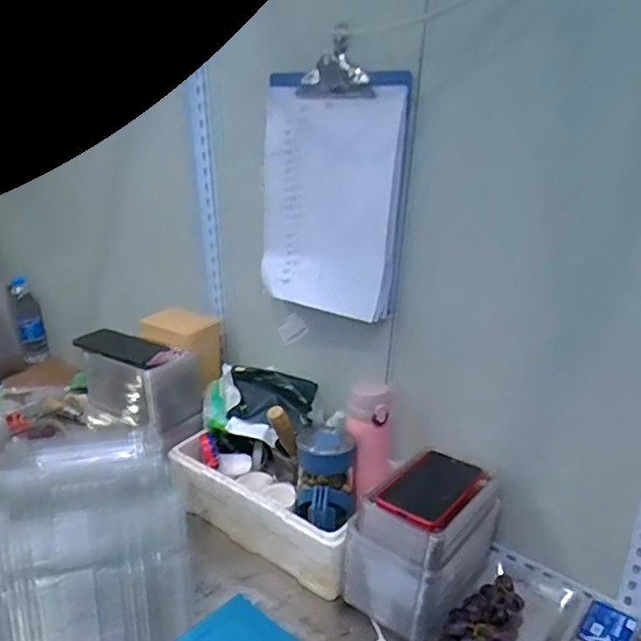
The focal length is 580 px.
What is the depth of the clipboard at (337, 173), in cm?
79.7
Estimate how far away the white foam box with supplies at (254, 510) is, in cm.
87.3
